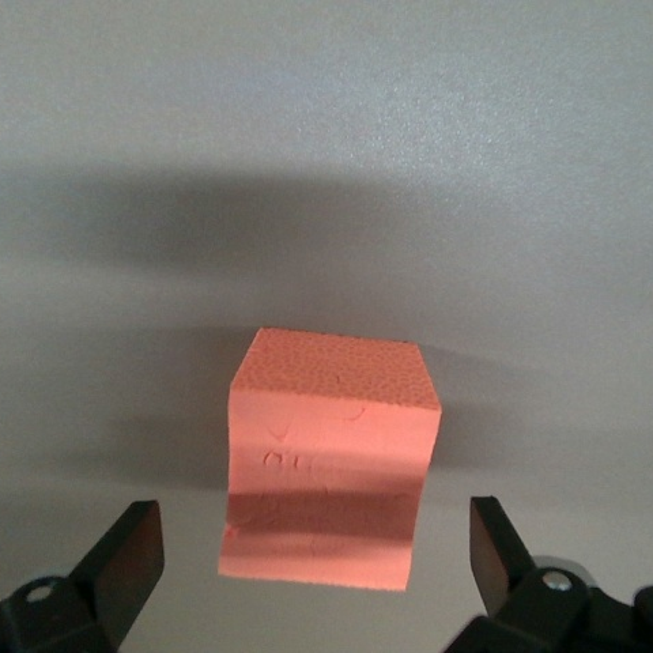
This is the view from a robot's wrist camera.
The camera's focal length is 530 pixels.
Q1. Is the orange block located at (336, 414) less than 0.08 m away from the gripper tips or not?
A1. Yes.

